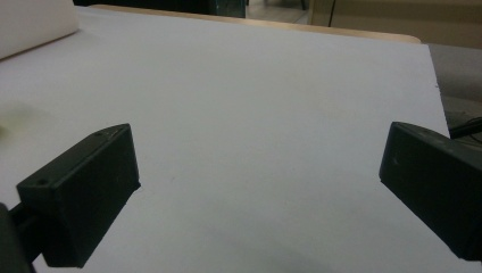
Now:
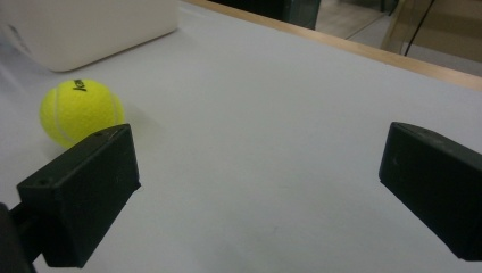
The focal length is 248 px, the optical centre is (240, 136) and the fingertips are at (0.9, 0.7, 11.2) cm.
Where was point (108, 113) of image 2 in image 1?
out of view
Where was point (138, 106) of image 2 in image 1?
[29, 103]
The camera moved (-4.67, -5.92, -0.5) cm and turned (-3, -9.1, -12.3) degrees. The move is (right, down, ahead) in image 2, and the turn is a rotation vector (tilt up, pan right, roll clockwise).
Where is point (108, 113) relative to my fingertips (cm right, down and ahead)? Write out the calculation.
Same point in image 1: out of view, so can't triangulate
Depth ~ 21.8 cm
Right of the camera = (x - centre x) * depth / focal length = (108 - 240) * 21.8 / 248 = -11.6 cm
Down from the camera = (y - centre y) * depth / focal length = (113 - 136) * 21.8 / 248 = -2.0 cm
From the fingertips = (right, down, depth) - fingertips = (-11.6, -2.0, 21.8) - (0.9, 0.7, 11.2) = (-12.5, -2.7, 10.6) cm
Between the fingers? no
